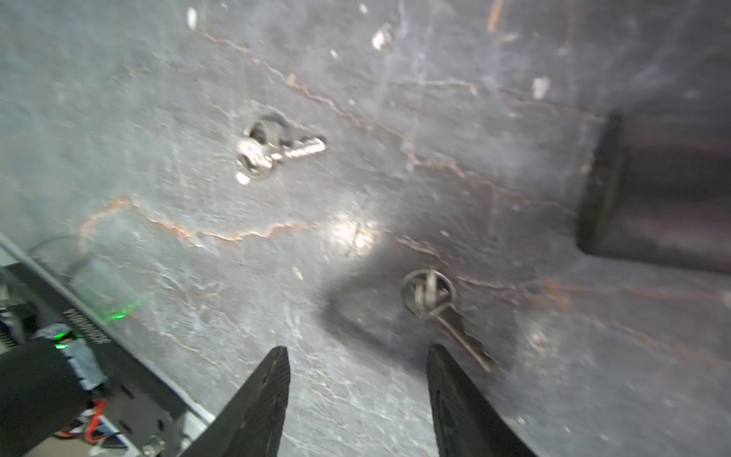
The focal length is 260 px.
Who's closer to the camera, point (342, 305) or point (143, 230)?
Options: point (143, 230) | point (342, 305)
point (342, 305)
Order point (245, 40) and point (639, 279) by distance to the camera: which is closest?
Options: point (245, 40) | point (639, 279)
point (639, 279)
Let me know the depth of point (84, 385).
Options: 17.5 cm | 32.0 cm
17.5 cm
